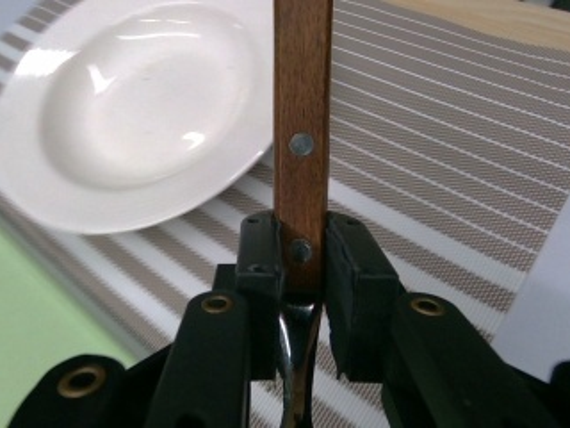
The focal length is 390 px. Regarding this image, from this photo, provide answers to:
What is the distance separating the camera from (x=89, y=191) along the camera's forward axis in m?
0.223

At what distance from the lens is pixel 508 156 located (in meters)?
0.218

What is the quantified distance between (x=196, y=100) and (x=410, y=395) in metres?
0.236

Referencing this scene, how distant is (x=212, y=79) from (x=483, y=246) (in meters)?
0.197

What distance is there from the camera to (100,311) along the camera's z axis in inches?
8.50

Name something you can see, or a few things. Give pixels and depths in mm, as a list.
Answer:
- plate (132, 107): 268 mm
- fork (303, 134): 85 mm

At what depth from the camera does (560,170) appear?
0.210 m

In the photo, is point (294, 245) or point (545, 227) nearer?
point (294, 245)

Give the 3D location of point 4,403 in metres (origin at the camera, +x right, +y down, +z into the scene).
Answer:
(-0.154, 0.104, 0.202)

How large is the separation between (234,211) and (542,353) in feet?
0.544

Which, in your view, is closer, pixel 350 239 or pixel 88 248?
pixel 350 239

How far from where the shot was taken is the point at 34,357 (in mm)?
210

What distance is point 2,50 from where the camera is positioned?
1.094 ft

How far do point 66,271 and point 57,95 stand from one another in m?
0.128

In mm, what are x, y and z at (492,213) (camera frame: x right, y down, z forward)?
(107, 0, 206)

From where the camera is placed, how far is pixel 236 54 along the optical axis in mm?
260

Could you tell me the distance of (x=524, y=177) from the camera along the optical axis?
8.33 inches

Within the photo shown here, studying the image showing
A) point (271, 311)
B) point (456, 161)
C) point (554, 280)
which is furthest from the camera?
point (456, 161)
